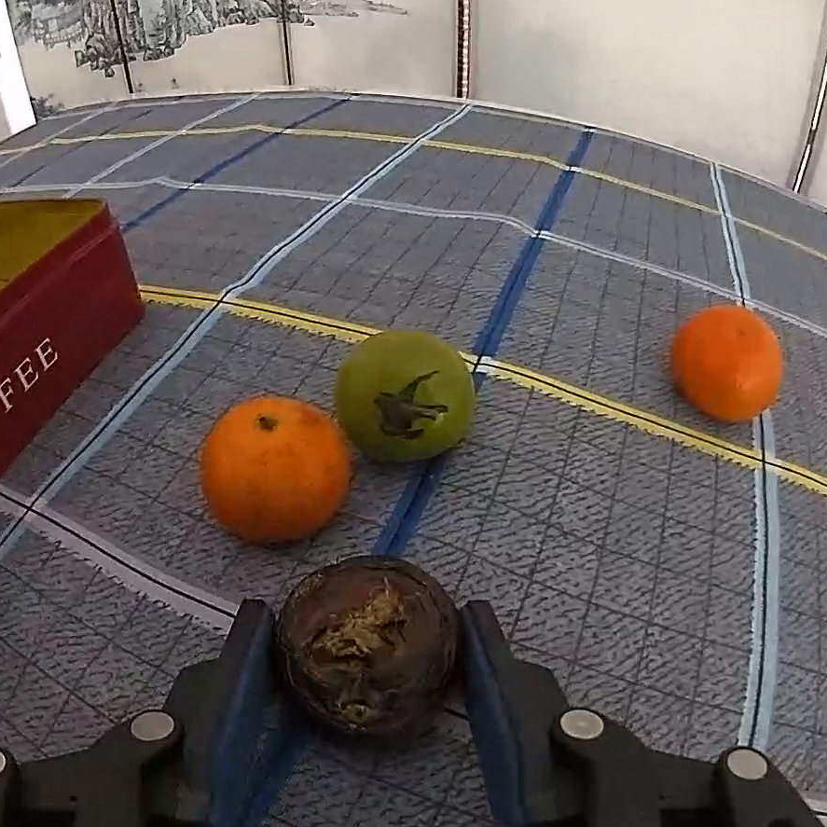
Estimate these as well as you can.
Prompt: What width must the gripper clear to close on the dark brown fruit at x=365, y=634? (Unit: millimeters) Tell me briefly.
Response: Something like 35mm.

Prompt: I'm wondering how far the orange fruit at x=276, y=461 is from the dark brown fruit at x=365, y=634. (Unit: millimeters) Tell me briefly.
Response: ~46mm

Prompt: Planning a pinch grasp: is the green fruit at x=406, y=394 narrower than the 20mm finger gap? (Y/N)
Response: N

